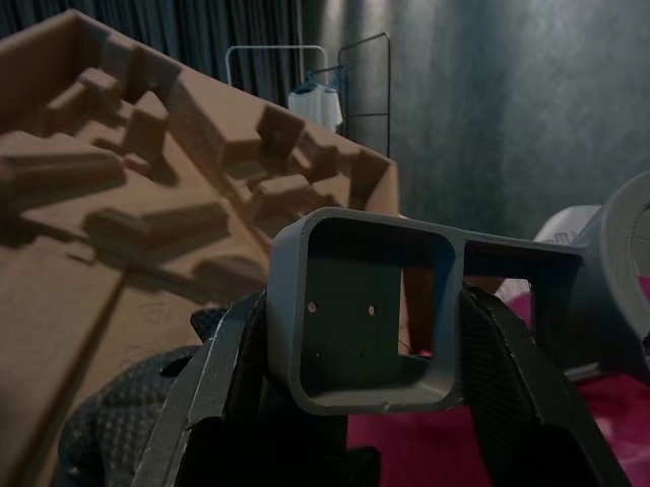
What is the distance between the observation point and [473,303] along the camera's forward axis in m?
0.09

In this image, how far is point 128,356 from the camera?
0.680 feet

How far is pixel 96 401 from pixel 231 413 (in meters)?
0.06

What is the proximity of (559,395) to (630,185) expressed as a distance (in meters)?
0.08

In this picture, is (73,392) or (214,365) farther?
(73,392)

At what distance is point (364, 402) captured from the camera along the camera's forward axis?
0.09 metres

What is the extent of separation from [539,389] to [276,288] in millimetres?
55

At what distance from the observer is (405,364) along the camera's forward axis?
0.12 meters

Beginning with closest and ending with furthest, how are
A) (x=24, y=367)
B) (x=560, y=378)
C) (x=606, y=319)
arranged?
(x=560, y=378), (x=606, y=319), (x=24, y=367)

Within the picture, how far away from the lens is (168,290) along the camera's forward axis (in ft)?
0.80

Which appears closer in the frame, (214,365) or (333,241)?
(214,365)

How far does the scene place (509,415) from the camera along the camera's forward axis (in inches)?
2.86

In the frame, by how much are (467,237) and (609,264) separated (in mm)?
35

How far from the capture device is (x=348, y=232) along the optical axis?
0.10 m

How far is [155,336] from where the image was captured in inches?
8.82

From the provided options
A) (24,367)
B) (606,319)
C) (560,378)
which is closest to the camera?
(560,378)

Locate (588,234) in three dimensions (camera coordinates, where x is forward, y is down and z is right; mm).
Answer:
(111, -1, 71)

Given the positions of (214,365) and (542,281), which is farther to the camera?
(542,281)

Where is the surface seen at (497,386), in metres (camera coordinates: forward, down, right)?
(0.078, 0.028, 0.032)

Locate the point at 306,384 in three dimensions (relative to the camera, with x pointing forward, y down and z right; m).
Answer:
(0.099, 0.035, -0.005)

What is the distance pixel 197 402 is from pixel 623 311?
9.7 centimetres

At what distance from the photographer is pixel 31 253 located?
0.22 metres

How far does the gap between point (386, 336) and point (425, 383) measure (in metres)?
0.02
